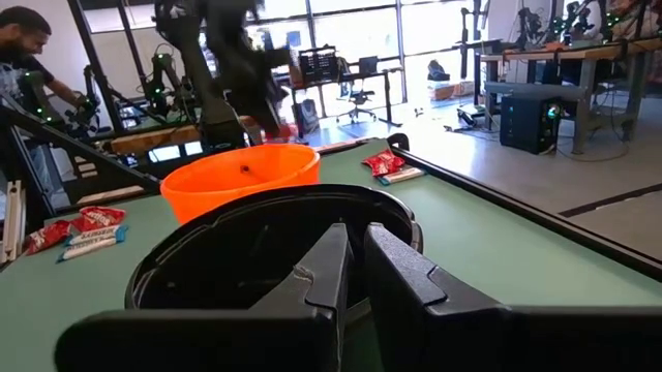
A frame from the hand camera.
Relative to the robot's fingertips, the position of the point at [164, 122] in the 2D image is higher.
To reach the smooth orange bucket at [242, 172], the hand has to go left.
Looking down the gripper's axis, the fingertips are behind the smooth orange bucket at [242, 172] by 35.2 cm.
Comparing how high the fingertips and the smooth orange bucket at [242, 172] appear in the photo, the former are lower.
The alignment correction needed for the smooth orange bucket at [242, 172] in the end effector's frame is 13.5 cm left and 9.4 cm down.
